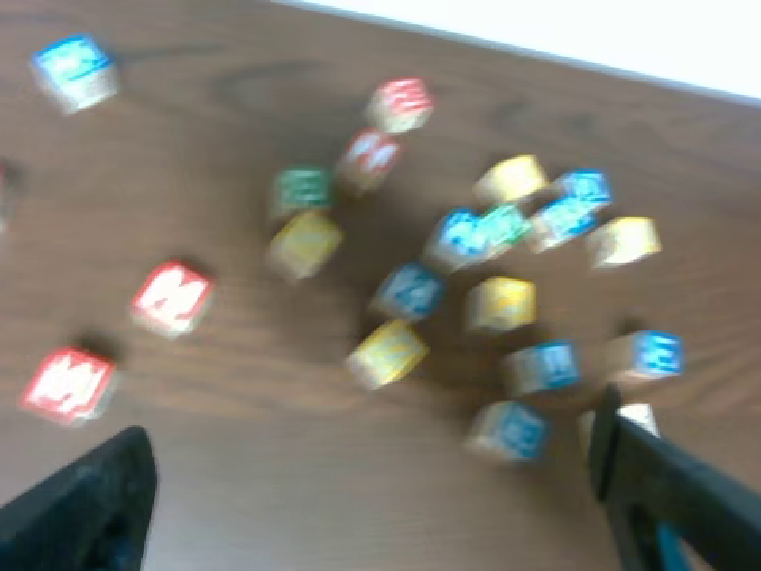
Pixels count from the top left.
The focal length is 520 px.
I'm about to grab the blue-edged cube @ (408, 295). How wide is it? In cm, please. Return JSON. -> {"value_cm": 4.3}
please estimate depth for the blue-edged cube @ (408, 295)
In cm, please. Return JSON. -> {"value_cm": 38.3}
